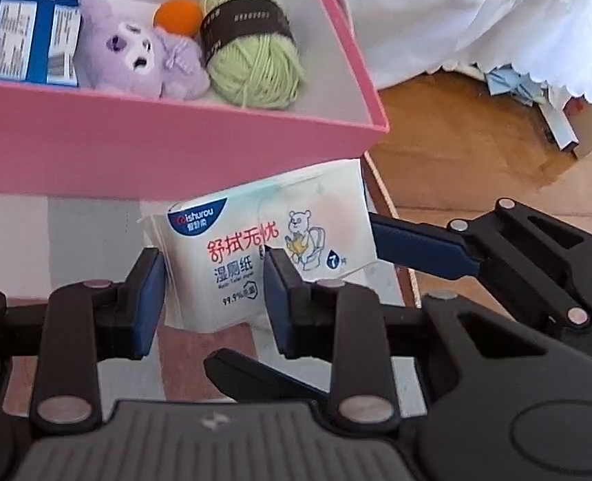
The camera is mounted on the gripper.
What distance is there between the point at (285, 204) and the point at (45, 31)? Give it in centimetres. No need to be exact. Straight line: 27 centimetres.
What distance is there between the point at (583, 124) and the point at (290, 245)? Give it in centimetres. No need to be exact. Straight line: 91 centimetres.
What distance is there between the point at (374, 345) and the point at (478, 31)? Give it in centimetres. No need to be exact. Straight line: 54 centimetres.
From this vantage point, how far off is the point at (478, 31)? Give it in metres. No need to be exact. It's 0.52 metres away.
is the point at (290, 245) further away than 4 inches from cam yes
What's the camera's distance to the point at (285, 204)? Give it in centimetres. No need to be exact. Approximately 16 centimetres.
